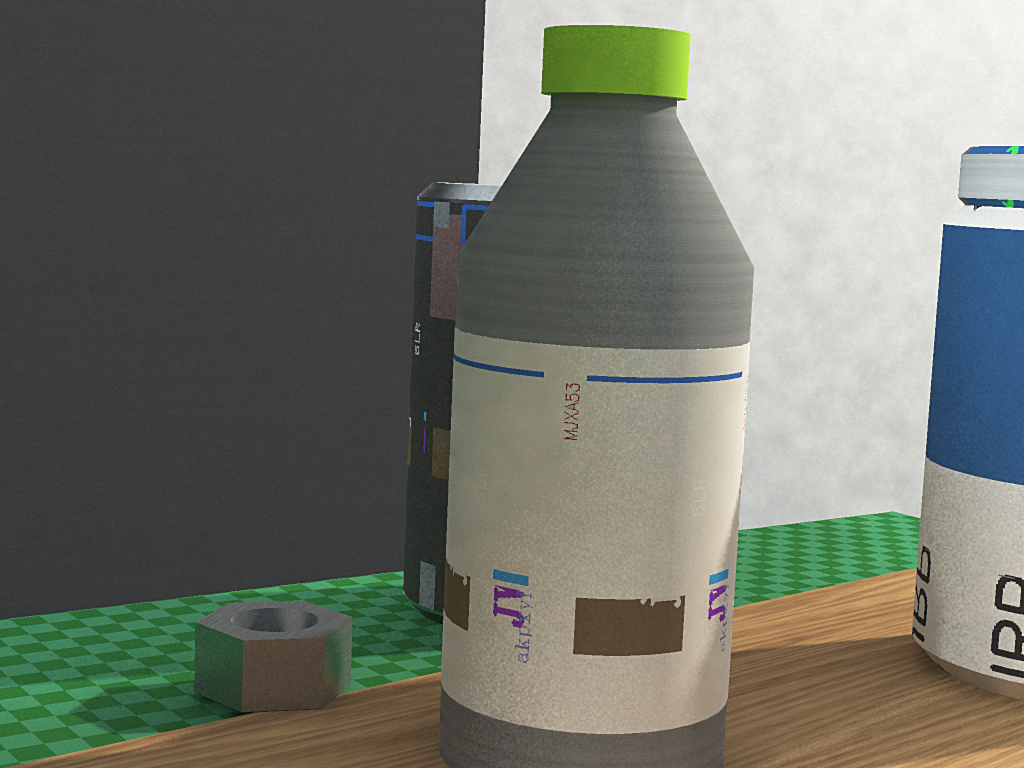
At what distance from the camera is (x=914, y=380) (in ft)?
10.401

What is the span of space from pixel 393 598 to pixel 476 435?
164 millimetres

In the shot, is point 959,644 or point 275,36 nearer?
point 959,644

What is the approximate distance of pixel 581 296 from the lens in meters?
0.309

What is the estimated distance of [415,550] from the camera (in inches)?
17.91

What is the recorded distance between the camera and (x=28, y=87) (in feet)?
2.442

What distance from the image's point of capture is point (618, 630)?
0.317 m

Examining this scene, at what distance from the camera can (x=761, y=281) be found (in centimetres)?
313.1

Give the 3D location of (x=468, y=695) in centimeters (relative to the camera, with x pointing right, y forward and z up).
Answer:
(-0.9, 33.1, -6.4)

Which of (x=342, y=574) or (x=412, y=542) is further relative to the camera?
(x=342, y=574)

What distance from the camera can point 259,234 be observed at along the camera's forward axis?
2.693 ft

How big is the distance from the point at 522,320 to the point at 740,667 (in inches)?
5.76

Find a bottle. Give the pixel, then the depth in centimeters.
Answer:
(597,432), 31.2 centimeters

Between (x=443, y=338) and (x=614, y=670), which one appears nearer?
(x=614, y=670)

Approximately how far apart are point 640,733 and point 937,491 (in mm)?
133

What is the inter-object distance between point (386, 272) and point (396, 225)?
0.084 feet

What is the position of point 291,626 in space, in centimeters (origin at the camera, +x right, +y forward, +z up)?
(-5.3, 39.3, -5.9)

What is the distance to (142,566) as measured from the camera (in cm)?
80.7
